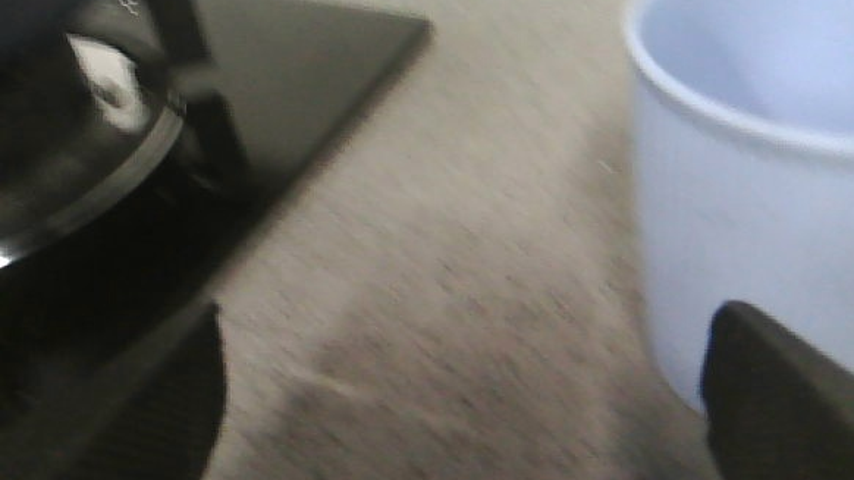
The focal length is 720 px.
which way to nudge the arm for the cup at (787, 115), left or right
Right, I think.

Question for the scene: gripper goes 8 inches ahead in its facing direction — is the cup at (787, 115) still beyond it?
No.

